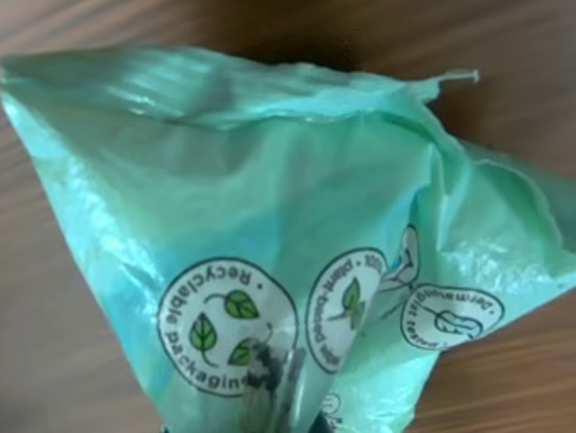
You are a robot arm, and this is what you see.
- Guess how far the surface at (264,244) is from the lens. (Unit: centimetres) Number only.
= 6
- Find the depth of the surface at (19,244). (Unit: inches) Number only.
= 4
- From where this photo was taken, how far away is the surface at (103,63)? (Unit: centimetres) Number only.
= 7
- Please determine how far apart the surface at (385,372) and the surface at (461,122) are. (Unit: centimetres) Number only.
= 5
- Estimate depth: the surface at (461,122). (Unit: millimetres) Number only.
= 90
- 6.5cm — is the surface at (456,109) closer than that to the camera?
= No
